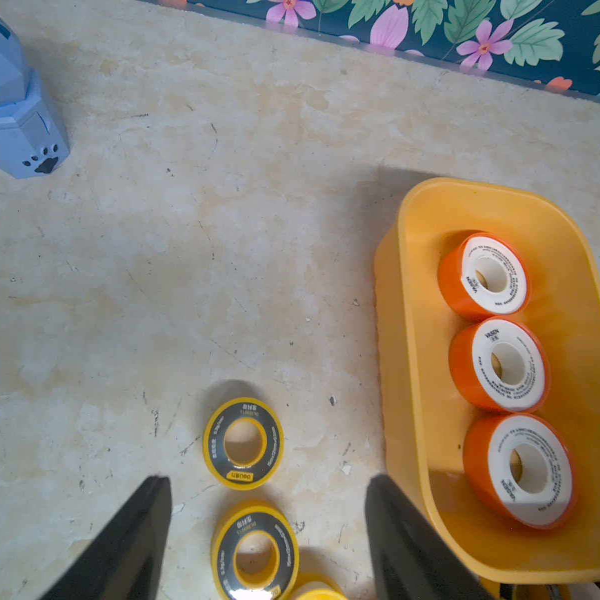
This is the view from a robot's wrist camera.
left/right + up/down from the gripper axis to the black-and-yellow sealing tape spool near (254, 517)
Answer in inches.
Move the gripper 0.5 inches to the left and 4.8 inches down.
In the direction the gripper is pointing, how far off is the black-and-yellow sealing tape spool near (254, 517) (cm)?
6.9 centimetres more.
